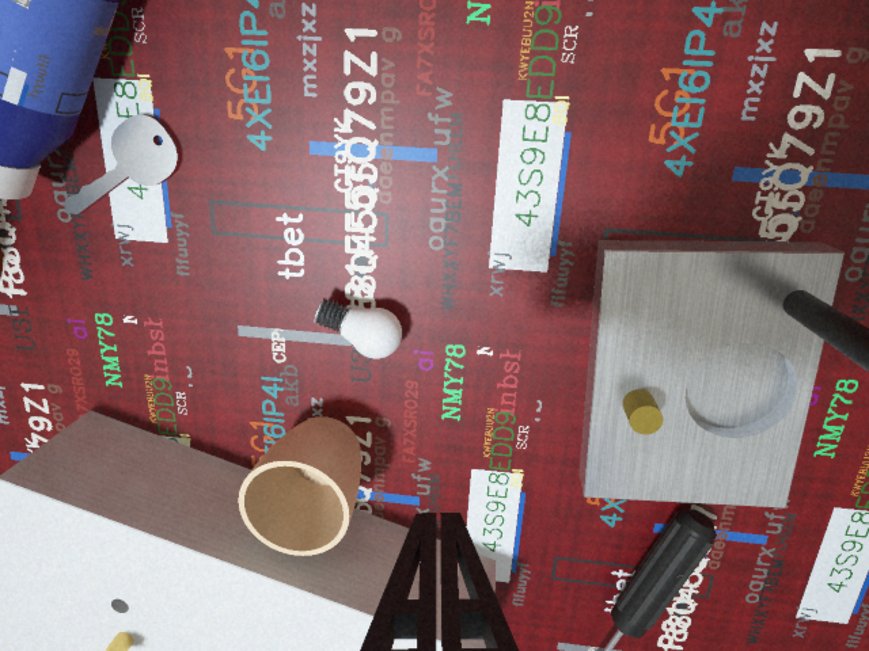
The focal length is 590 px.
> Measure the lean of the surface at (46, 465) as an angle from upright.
0 deg
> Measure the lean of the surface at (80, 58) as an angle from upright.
7 deg
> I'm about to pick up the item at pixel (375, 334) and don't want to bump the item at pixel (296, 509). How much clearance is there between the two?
3.8 centimeters
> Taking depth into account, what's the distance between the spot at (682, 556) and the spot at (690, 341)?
10.0 centimeters
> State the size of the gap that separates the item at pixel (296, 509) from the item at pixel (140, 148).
11.6 centimeters
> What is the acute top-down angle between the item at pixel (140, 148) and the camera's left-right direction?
32 deg
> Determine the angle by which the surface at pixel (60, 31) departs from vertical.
33 deg
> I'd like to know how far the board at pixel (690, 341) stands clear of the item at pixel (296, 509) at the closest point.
9.6 centimeters
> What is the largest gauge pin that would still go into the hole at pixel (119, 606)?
0.8 centimeters
